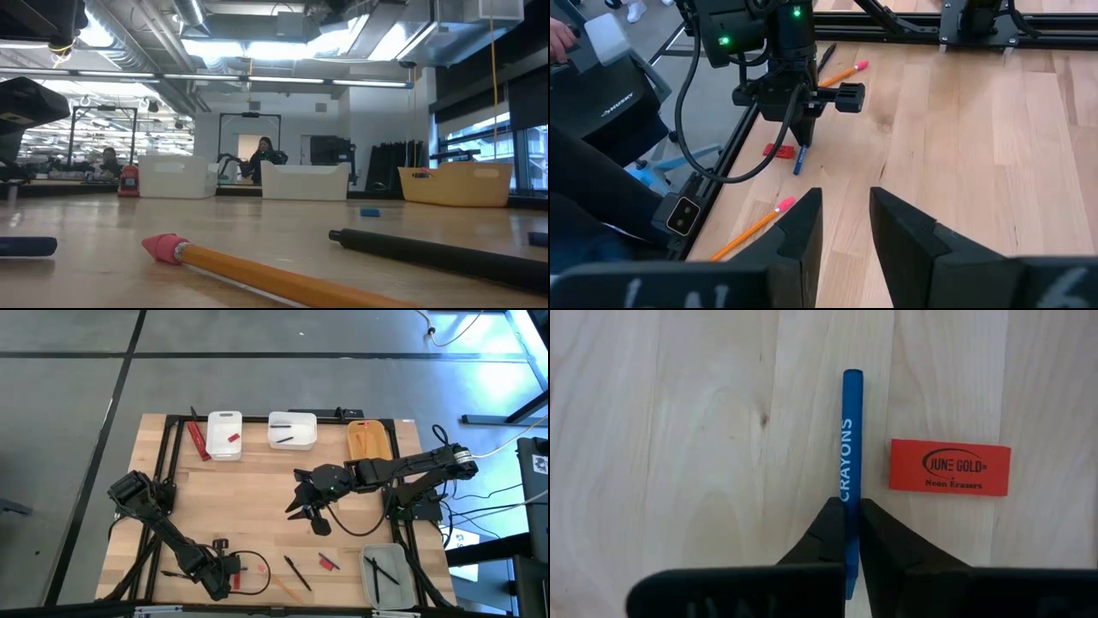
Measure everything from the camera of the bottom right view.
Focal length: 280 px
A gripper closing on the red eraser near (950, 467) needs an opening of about eighteen millimetres.
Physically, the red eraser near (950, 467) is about forty-three millimetres in length.
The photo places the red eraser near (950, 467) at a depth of ninety-eight millimetres.
